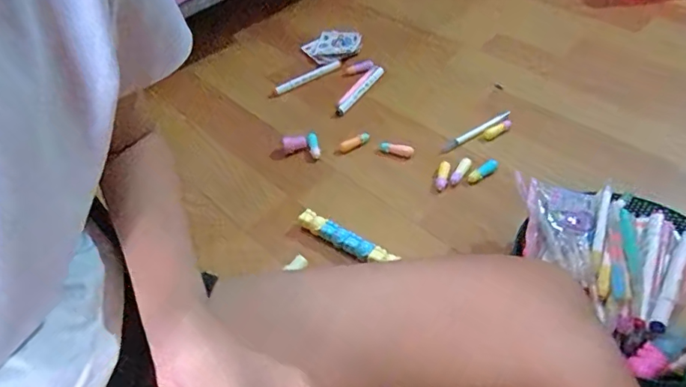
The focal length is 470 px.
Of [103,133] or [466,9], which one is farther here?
[466,9]

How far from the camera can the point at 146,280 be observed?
332 mm

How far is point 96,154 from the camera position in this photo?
287mm

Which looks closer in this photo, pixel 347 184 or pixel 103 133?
pixel 103 133

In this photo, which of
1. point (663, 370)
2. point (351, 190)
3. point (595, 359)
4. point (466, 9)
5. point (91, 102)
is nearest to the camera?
point (91, 102)

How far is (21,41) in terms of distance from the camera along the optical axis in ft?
0.72

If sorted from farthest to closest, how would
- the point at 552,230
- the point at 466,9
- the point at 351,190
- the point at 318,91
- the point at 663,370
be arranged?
the point at 466,9
the point at 318,91
the point at 351,190
the point at 552,230
the point at 663,370

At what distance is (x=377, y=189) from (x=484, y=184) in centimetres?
15.4

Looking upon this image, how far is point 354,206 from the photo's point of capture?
2.222 ft

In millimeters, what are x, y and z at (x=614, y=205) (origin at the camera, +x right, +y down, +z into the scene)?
(321, 14, 561)

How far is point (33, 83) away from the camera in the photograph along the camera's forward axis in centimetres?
23.0

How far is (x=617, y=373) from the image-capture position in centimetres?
36.4

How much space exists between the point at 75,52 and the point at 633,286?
1.688 feet

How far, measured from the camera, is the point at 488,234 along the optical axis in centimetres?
61.1

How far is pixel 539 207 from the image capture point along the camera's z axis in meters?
0.56

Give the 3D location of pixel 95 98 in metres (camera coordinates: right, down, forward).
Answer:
(-0.138, -0.053, 0.264)

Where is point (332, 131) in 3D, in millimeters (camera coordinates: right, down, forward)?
(-18, -101, 774)

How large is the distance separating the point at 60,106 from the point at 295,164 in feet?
1.60

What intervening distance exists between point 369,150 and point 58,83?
53.3cm

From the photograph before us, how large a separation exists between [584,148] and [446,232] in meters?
0.31

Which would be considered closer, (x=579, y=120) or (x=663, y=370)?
(x=663, y=370)

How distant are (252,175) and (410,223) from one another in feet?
0.81

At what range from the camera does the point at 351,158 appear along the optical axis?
2.410 ft
